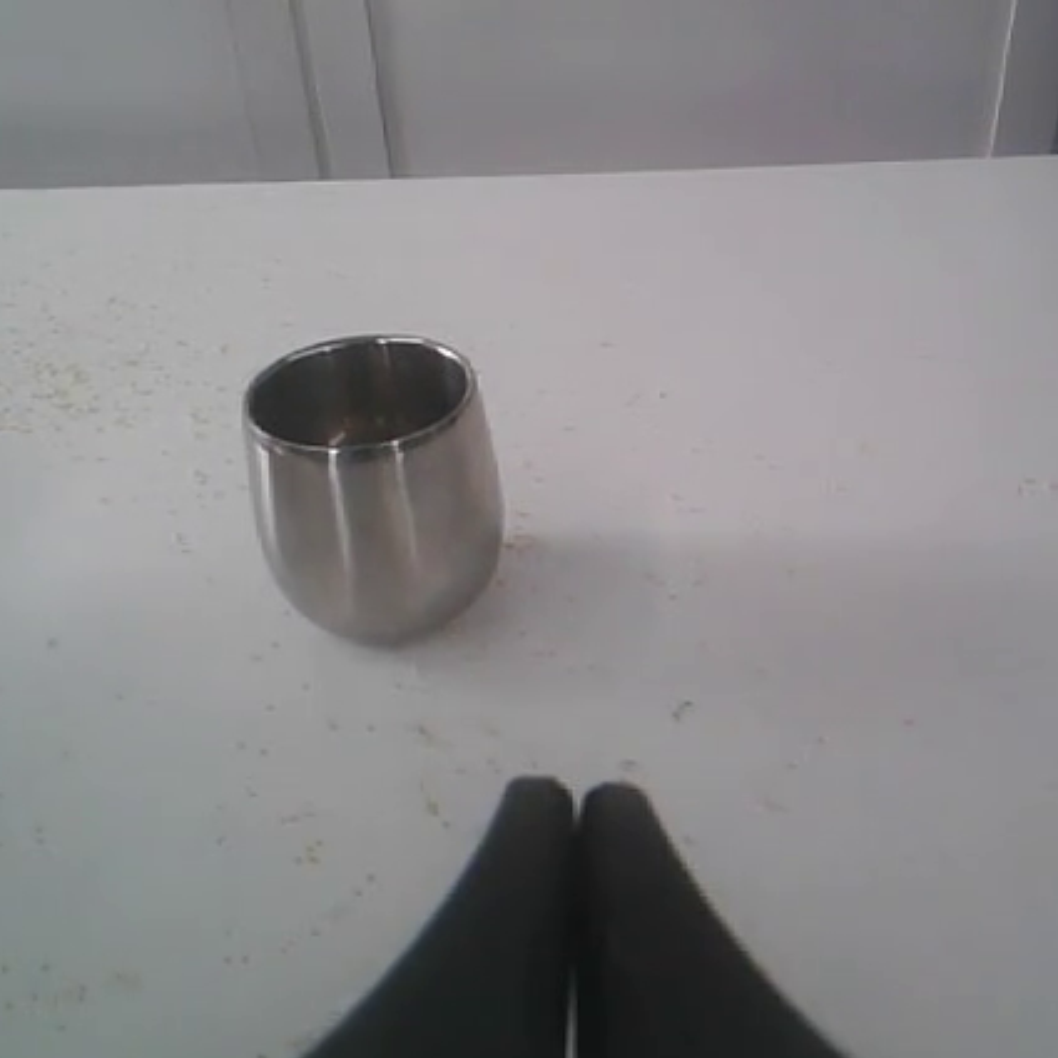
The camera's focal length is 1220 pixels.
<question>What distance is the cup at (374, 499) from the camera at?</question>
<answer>The camera sees the cup at (374, 499) at a depth of 35.3cm.</answer>
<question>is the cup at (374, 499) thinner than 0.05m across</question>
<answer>no</answer>
